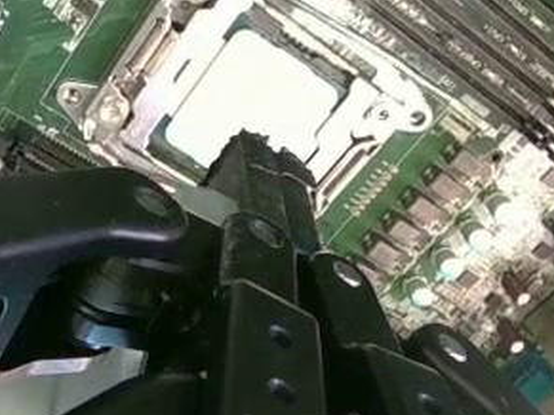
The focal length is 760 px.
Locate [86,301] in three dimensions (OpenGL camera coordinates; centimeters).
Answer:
(-2.7, -1.3, -10.5)

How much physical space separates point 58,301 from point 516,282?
208 millimetres

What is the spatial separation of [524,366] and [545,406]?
1.6 cm

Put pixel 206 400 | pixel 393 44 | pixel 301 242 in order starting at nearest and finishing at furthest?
pixel 206 400
pixel 301 242
pixel 393 44

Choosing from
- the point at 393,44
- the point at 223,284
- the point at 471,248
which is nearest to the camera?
the point at 223,284

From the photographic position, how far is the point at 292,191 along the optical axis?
14.8cm

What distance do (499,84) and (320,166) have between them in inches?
2.41

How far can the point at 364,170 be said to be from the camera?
0.835 feet

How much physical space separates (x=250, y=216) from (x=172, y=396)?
1.83 inches

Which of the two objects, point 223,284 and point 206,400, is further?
point 223,284

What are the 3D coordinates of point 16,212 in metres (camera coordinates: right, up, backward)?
(-0.032, -0.001, -0.091)

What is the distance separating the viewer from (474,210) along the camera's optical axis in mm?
267

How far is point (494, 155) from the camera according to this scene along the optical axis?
25.8 centimetres

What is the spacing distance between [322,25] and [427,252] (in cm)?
9.3

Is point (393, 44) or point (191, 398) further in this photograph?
point (393, 44)

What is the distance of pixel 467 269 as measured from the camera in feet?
0.914

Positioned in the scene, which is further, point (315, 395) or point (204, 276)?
point (204, 276)

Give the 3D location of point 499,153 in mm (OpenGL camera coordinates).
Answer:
(73, 18, -258)

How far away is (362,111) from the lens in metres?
0.238

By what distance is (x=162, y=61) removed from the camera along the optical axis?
222mm

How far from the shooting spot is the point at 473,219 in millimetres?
267

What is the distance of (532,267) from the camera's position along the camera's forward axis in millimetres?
282

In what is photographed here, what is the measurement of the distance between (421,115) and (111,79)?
99 millimetres
